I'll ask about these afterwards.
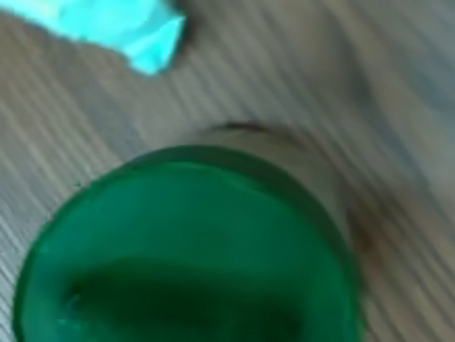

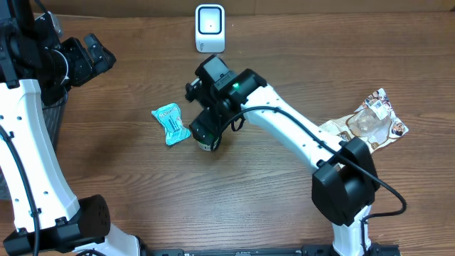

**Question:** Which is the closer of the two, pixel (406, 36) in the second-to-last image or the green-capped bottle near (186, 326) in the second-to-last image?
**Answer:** green-capped bottle near (186, 326) in the second-to-last image

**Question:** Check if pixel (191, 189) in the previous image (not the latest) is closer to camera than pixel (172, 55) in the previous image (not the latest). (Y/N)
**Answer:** Y.

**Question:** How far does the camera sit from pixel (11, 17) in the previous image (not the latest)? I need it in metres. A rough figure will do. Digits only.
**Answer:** 0.21

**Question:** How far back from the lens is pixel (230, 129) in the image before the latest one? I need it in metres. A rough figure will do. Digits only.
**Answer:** 0.20

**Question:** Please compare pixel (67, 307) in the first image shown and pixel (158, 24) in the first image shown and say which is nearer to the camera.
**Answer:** pixel (67, 307) in the first image shown

